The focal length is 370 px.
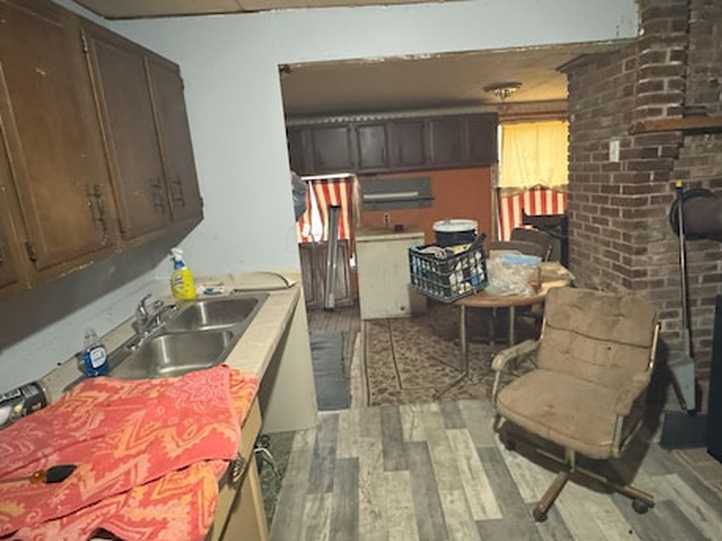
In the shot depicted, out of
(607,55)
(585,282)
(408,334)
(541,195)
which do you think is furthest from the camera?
(541,195)

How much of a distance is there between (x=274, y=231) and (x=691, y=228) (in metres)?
2.44

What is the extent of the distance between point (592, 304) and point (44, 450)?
7.71 ft

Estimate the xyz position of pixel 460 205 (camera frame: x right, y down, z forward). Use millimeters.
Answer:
(1391, -929, 5014)

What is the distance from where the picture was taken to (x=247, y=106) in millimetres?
2103

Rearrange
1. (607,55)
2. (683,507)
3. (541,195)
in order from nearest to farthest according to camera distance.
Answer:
(683,507) < (607,55) < (541,195)

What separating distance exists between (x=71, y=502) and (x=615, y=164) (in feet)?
9.15

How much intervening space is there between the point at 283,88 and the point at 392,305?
2.56 meters

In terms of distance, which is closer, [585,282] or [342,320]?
[585,282]

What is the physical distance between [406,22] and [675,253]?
209 centimetres

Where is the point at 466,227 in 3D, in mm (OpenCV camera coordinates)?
(966, -409, 3289)

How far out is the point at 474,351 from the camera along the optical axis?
11.2 ft

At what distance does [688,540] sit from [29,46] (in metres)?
3.09

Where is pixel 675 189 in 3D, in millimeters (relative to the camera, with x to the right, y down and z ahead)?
(1843, -480, 2026)

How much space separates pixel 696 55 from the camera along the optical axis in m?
1.87

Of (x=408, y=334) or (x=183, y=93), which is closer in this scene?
(x=183, y=93)

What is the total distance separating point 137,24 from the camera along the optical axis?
2004 mm

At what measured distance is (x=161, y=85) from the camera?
72.5 inches

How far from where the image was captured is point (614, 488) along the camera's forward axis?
1.84 metres

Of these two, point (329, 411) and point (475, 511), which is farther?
point (329, 411)

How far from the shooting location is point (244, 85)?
2072 mm

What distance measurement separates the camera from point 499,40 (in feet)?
6.34

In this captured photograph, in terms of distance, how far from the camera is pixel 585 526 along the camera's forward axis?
1.76 meters
